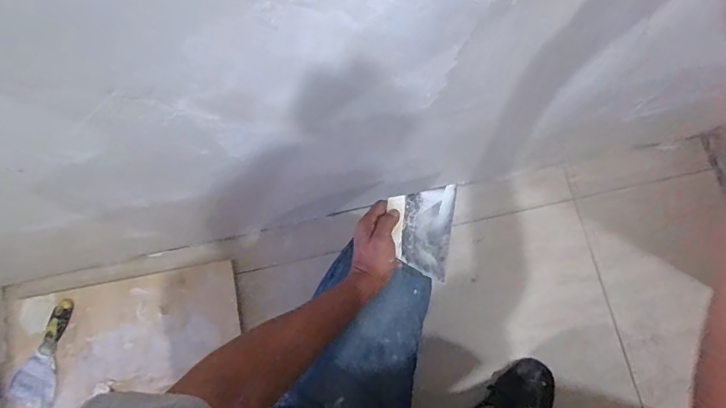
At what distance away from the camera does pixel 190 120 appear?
1.316 feet

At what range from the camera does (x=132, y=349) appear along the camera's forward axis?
808 millimetres

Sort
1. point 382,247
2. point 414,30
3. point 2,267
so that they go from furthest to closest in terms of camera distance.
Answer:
1. point 2,267
2. point 382,247
3. point 414,30

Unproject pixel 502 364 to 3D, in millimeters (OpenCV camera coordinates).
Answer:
(254, 293, 848)

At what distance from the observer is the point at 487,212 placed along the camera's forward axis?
90.6cm

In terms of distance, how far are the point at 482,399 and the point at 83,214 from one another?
712mm

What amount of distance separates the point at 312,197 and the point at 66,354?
0.537m

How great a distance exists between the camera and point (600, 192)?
0.891 m

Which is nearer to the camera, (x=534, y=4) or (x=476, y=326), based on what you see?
(x=534, y=4)

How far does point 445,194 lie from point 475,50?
0.266 metres

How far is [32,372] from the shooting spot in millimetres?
785

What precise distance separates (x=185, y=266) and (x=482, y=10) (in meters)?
0.710

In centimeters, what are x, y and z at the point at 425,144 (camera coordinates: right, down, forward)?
(8.5, -8.3, 63.6)

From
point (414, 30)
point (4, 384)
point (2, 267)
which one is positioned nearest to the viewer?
point (414, 30)

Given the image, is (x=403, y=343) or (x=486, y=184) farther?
(x=486, y=184)

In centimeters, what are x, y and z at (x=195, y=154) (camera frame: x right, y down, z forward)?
(-17.5, -5.2, 47.4)

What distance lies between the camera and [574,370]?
86.5cm

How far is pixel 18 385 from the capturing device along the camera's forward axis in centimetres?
78.3

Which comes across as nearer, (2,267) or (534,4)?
(534,4)

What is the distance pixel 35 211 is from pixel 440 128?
19.66 inches

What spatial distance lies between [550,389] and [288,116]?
2.194ft

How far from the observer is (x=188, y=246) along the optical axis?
862mm

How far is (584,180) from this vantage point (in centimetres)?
90.2
